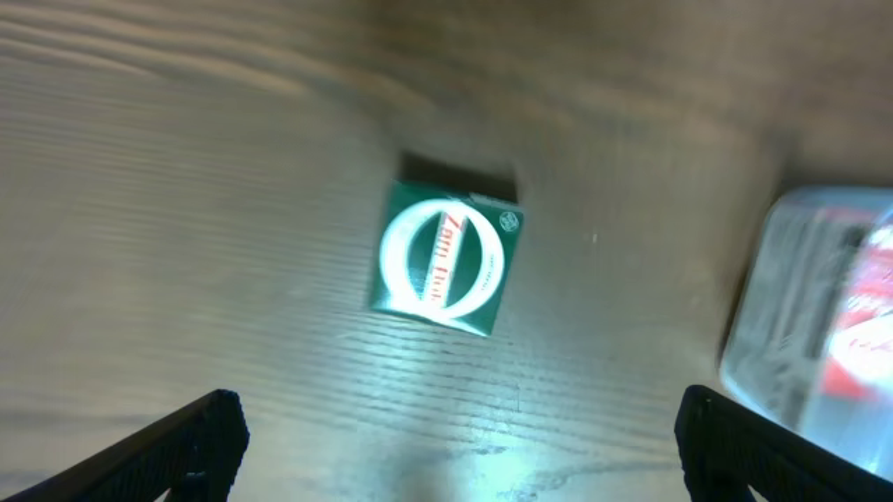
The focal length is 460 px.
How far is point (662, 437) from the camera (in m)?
0.26
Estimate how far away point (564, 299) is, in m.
0.24
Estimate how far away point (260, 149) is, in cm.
22.1
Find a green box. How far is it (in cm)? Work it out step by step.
Position in the image: (451, 232)
Edge pixels: (430, 321), (460, 192)
Apparent span = √((460 - 430)² + (321 - 192)²) = 132 px
Physical span ≈ 6.2 cm
Distance = focal length × physical span / apparent span = 460 × 6.2 / 132 = 21.6 cm
